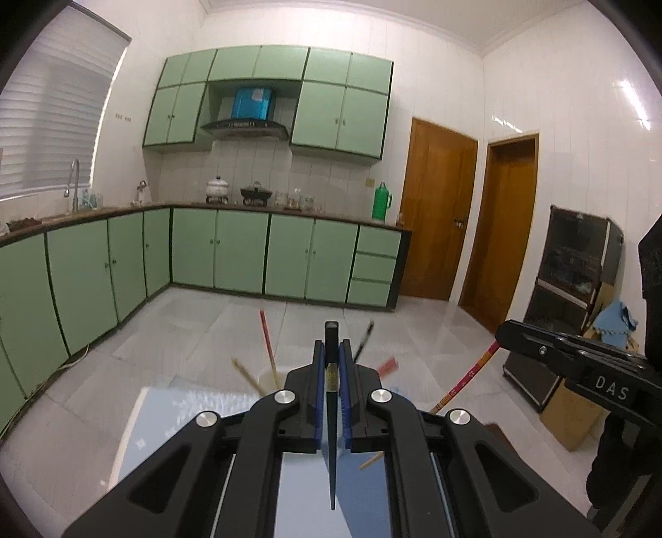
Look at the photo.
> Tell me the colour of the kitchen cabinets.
The kitchen cabinets are light green.
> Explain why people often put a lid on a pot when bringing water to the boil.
A lid traps heat and steam, so the water boils faster and uses less energy.
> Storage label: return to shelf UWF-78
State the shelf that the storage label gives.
The label gives shelf UWF-78.
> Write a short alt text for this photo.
A wide-angle view past a black gripper into a white-tiled kitchen with green cabinets and wooden doors.
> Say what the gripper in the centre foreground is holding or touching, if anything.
A thin, dark upright stick
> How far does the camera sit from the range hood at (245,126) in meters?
~1.79 m
